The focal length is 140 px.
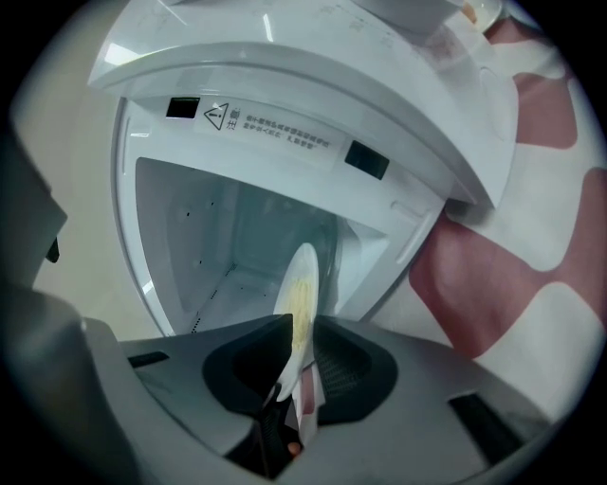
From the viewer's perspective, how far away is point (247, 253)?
0.384 m

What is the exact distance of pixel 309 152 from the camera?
0.055 metres

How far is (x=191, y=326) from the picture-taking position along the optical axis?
20.2 cm

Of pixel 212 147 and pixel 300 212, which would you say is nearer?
pixel 212 147

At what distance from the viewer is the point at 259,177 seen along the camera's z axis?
6.2 centimetres

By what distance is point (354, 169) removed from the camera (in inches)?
2.23

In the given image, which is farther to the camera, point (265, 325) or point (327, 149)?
point (265, 325)

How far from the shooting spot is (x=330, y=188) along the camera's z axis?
0.203 feet

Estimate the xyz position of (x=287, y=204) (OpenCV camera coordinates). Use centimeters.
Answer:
(-2.7, -9.1, 31.5)

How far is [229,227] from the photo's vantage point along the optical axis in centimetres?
30.4

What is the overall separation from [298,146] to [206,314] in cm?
32.0

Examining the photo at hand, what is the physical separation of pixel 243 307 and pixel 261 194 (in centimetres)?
26.6

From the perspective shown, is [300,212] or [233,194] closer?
[233,194]

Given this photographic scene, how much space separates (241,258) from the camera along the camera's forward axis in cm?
38.9

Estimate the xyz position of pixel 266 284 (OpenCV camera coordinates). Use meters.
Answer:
(-0.094, 0.113, 0.389)

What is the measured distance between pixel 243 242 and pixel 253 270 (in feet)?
0.286

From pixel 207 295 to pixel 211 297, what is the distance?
15mm
